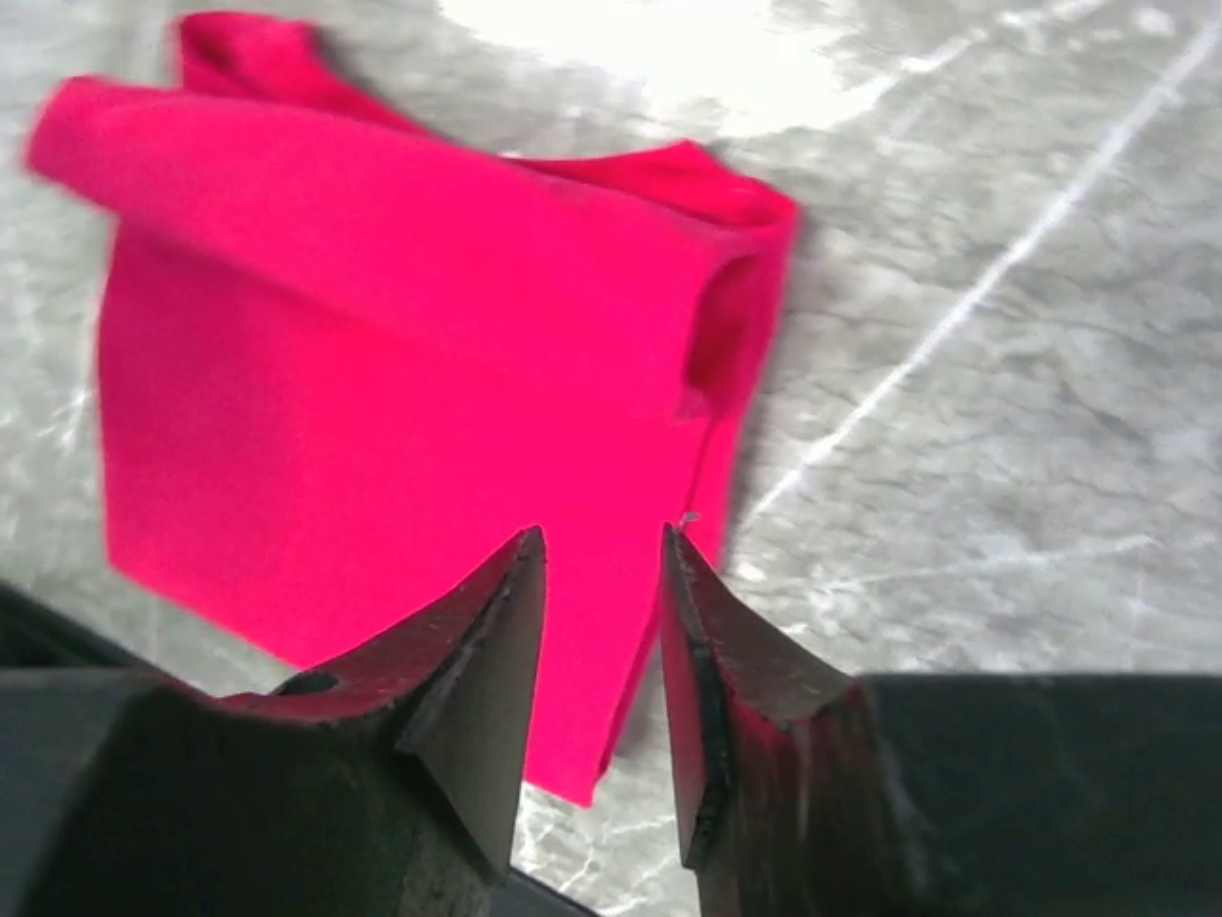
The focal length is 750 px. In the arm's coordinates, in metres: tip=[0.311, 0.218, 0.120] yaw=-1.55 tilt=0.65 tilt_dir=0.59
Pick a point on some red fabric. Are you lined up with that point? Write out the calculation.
Red fabric: at (451, 383)
Spot straight below the gripper: (733, 415)
Error right in the picture: about -0.097 m
Error up in the picture: about 0.004 m
Picture right, in the arm's axes = (cos(yaw), sin(yaw)) = (cos(-1.55), sin(-1.55)) = (0.021, -1.000)
Picture up, in the arm's axes = (-sin(yaw), cos(yaw)) = (1.000, 0.021)
Move = error right * picture right + error up * picture up = -0.097 * (0.021, -1.000) + 0.004 * (1.000, 0.021) = (0.002, 0.097) m
New position = tip + move = (0.311, 0.218) + (0.002, 0.097) = (0.313, 0.315) m
Length of the move = sqrt(0.002^2 + 0.097^2) = 0.097 m
Lined up (within 0.02 m)? 0.097 >= 0.02, so no
